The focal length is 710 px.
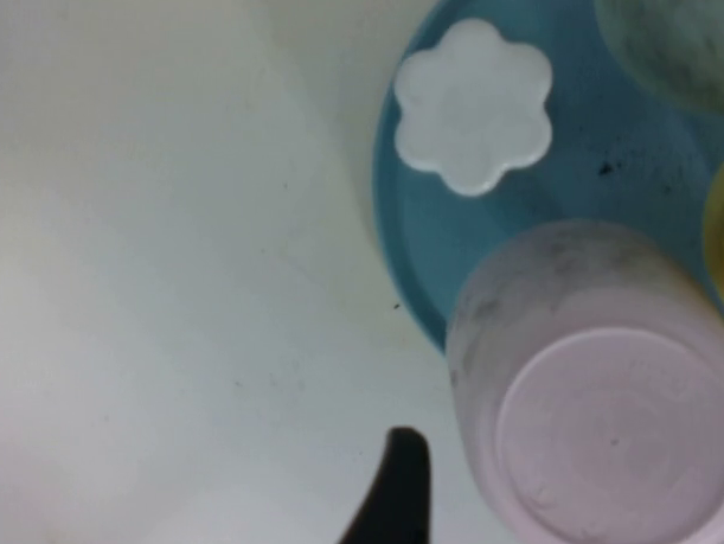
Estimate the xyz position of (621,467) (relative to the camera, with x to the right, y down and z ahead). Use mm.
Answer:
(52, 39, 142)

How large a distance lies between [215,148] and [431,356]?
12.8 centimetres

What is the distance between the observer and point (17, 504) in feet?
1.115

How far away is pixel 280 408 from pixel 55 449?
4.46 inches

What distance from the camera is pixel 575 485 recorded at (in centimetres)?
14.4

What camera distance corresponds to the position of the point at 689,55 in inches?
6.85

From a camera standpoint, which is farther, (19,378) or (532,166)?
(19,378)

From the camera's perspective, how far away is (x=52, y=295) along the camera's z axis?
0.328 meters

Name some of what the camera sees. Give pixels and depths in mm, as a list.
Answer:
- cup [613,447]: 142 mm

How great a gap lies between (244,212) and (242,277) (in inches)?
1.11

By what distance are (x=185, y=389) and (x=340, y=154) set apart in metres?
0.125

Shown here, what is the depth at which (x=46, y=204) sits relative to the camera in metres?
0.326

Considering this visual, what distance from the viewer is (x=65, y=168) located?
0.322 meters

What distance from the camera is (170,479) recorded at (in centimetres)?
32.3

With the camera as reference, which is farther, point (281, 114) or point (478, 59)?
point (281, 114)

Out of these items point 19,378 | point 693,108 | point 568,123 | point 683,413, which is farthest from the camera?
point 19,378

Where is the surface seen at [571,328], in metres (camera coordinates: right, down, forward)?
(0.042, 0.011, 0.143)

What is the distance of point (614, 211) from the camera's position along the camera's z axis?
0.896 ft
